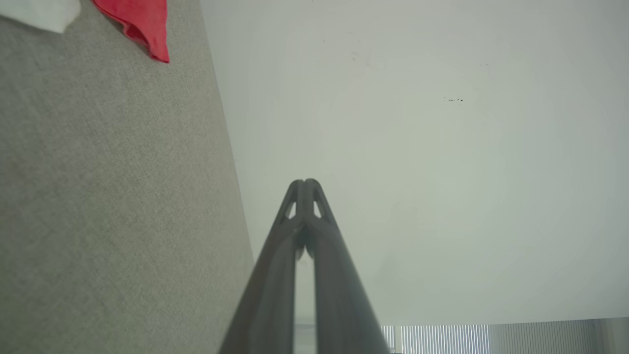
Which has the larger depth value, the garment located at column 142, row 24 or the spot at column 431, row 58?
spot at column 431, row 58
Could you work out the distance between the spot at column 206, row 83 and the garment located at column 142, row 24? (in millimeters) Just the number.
154
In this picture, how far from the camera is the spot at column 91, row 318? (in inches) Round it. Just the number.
6
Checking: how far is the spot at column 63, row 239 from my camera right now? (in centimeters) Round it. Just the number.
13
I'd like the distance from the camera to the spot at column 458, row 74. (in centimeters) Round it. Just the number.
53
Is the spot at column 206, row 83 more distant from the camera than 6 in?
Yes.
